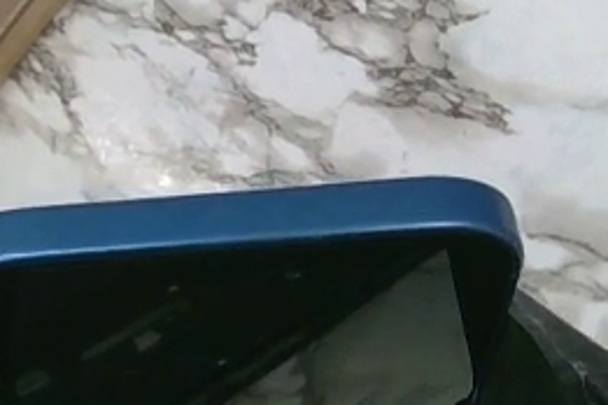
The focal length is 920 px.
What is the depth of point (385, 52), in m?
0.425
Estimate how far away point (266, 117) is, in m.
0.427
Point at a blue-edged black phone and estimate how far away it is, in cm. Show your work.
Location: (255, 359)
Opposite edges: (15, 390), (484, 354)
Size in the image = √((484 − 15)² + (390 − 354)²) = 470 px
Physical size ≈ 6.9 cm
Depth = focal length × physical size / size in the image = 920 × 6.9 / 470 = 13.5 cm
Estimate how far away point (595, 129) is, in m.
0.402
